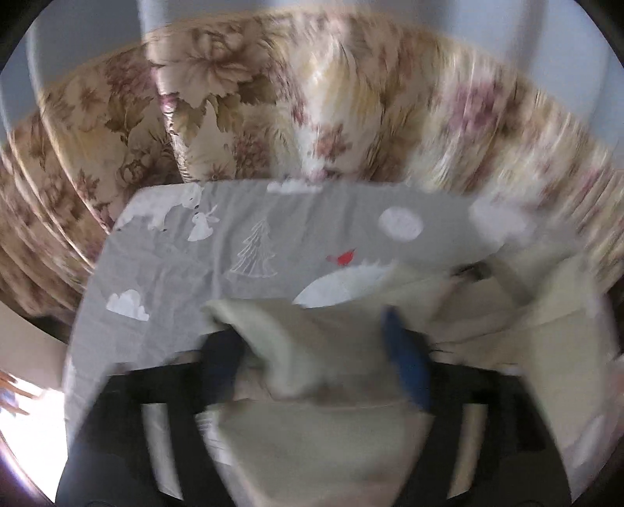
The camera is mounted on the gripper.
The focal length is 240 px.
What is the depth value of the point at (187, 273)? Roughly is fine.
0.25 m.
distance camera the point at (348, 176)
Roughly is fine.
0.36 m.
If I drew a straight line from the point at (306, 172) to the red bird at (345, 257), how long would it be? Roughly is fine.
0.16 m.
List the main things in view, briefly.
black gripper, crumpled cream cloth, grey printed fabric, floral fabric
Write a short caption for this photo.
Gripper over rumpled pale cloth
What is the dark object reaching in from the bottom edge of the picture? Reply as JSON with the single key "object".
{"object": "gripper"}
